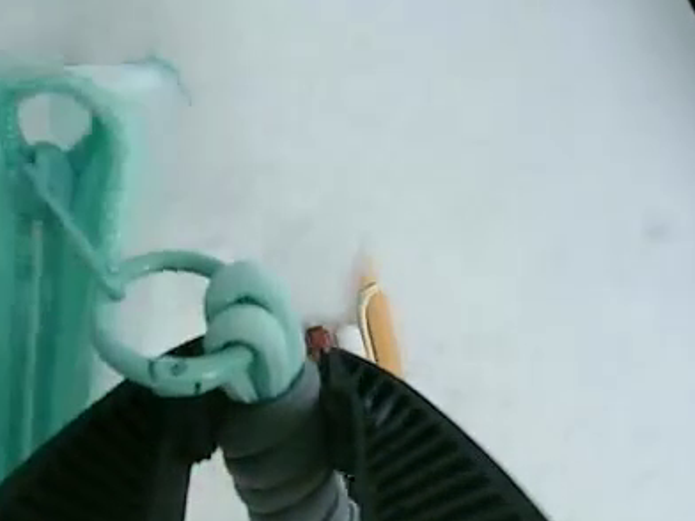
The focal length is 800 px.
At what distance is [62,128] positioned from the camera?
0.339m

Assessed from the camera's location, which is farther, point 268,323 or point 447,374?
point 447,374

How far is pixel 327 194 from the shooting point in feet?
1.224

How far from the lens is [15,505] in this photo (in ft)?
0.299

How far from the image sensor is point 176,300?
338mm

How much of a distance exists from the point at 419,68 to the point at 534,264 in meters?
0.115

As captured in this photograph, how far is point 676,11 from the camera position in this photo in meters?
0.471

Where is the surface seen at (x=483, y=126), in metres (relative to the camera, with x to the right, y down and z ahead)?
(0.069, -0.068, 0.411)

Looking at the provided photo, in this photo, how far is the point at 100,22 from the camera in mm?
353

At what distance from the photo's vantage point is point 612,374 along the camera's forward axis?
406mm

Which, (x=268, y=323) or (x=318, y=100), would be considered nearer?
(x=268, y=323)

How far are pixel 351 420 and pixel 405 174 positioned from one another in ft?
0.917

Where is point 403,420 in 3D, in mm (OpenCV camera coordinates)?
(8, 23, 115)

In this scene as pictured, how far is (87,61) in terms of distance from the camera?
1.138 ft

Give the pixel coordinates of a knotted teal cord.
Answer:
(250, 326)

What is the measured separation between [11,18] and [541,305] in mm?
279

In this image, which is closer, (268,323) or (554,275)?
(268,323)

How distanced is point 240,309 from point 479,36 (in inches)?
13.32
